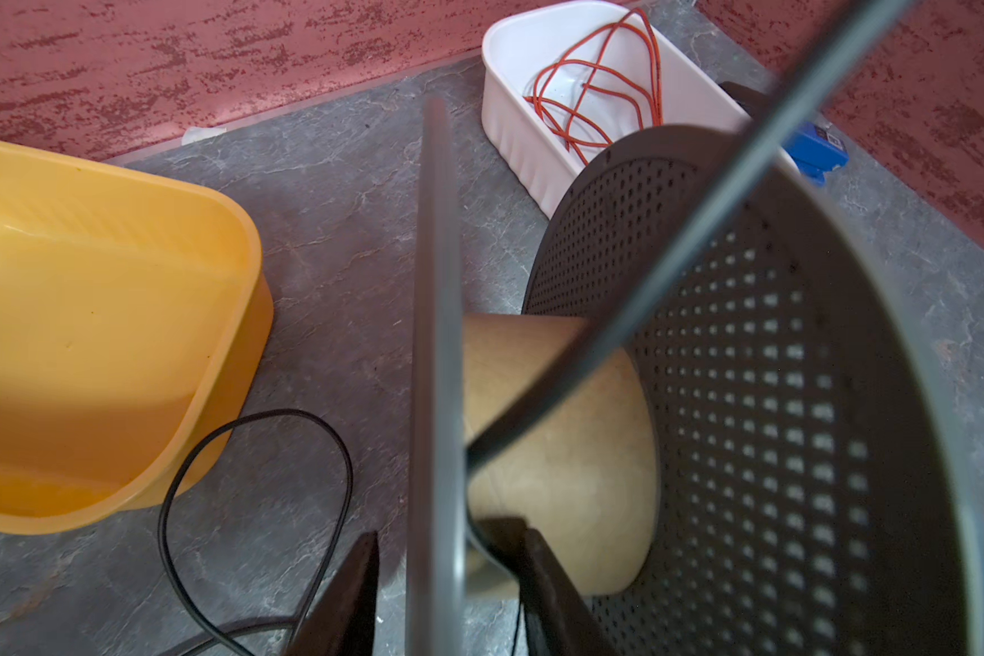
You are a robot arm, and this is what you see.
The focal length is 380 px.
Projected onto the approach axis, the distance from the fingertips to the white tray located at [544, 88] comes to 346 millimetres.
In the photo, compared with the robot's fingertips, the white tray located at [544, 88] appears higher.
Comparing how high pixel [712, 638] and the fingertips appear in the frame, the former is lower.
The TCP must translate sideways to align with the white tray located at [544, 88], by 94 millimetres to the right.
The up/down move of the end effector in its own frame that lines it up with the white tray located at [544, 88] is 121 millimetres up.
